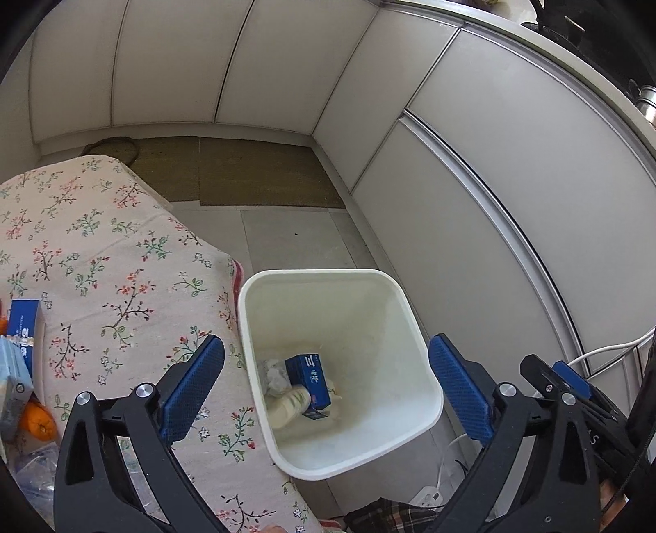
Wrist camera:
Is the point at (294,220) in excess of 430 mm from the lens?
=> Yes.
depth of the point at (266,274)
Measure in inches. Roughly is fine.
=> 11 in from the camera.
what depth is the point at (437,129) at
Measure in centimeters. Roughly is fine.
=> Roughly 48 cm.
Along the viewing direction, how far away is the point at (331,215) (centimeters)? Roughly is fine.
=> Depth: 82 cm.
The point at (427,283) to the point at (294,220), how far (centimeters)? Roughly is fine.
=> About 42 cm.
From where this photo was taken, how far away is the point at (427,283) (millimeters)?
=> Around 553 mm.
